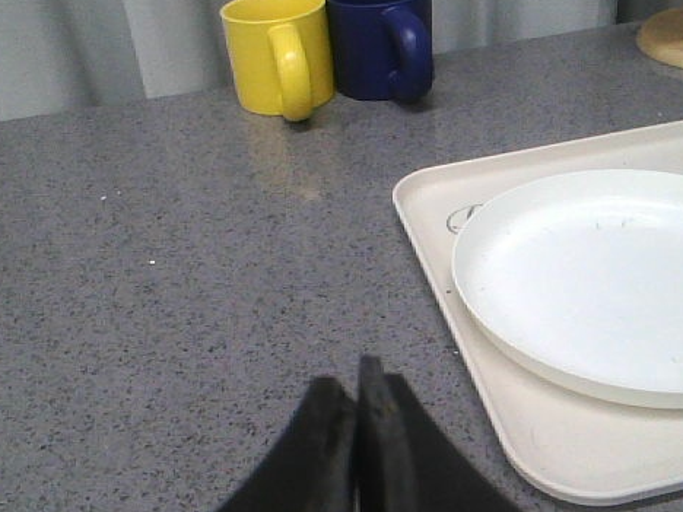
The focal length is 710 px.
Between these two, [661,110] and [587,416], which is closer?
[587,416]

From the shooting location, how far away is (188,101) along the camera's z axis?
2.169 ft

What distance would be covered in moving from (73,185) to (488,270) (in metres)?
0.325

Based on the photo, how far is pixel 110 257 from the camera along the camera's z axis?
459mm

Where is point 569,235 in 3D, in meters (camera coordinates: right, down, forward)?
(0.133, -0.012, 0.415)

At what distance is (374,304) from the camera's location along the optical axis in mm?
390

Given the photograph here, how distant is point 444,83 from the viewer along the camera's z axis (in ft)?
2.063

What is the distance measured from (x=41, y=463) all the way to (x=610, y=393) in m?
0.253

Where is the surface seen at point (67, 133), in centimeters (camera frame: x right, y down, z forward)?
(-23.7, -10.6, 62.9)

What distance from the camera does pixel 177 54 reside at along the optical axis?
2.178 feet

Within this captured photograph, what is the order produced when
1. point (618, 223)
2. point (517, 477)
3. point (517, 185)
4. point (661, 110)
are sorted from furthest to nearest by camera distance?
point (661, 110) → point (517, 185) → point (618, 223) → point (517, 477)

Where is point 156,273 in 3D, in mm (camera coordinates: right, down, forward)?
(-112, 11, 438)

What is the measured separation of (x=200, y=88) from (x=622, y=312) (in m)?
0.469

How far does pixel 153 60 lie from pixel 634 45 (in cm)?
43.7

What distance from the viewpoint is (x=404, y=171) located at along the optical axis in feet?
1.670

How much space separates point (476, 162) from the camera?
0.482 metres

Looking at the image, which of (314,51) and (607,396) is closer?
(607,396)

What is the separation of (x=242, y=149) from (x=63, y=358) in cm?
24.0

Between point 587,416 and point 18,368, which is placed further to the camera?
point 18,368

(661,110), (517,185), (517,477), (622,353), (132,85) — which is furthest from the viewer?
(132,85)

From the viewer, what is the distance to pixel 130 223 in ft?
1.609

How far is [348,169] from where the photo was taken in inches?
20.49

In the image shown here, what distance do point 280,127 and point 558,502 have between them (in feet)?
1.301
